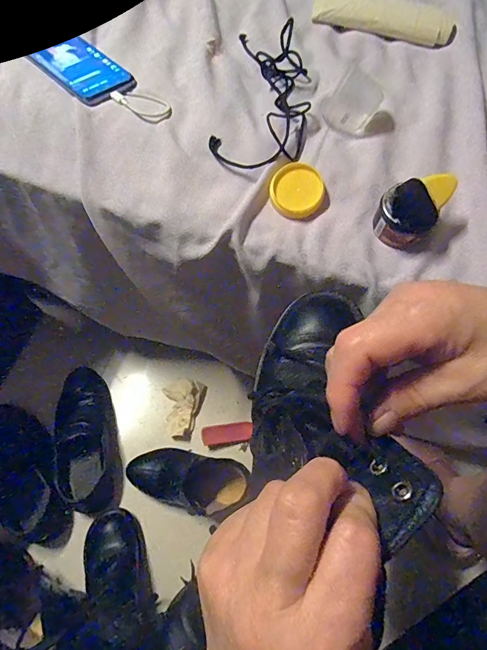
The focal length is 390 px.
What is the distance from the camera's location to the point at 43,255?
0.59m

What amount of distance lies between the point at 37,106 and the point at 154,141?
0.14m

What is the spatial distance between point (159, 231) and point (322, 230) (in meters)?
0.18

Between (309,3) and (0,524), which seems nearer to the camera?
(309,3)

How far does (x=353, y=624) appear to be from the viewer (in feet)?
0.43

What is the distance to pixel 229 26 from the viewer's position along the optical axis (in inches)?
20.76

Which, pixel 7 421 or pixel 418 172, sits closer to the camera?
pixel 418 172

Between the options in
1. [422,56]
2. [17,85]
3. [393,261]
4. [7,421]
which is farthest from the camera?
[7,421]

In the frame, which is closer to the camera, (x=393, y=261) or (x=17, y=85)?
(x=393, y=261)

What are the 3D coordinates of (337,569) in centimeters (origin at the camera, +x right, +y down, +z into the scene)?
(3.4, 8.8, 14.0)

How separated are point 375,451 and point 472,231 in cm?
29.9

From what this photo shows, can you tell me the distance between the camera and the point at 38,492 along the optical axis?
0.70 metres

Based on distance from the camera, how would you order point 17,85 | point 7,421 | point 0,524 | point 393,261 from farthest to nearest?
1. point 7,421
2. point 0,524
3. point 17,85
4. point 393,261

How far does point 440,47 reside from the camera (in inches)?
19.74

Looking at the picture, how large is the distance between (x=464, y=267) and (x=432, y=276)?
0.108ft

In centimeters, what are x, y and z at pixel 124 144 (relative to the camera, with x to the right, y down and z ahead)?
(-13.1, -19.9, 43.2)

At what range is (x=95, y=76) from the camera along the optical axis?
458 millimetres

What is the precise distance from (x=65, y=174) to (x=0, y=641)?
0.66 meters

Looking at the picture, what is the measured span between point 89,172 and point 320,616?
0.45 metres

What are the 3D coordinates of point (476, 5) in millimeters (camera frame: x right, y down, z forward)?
(316, -433, 530)

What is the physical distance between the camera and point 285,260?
408 millimetres

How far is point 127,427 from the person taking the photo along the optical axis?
2.577ft

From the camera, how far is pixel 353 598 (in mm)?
135
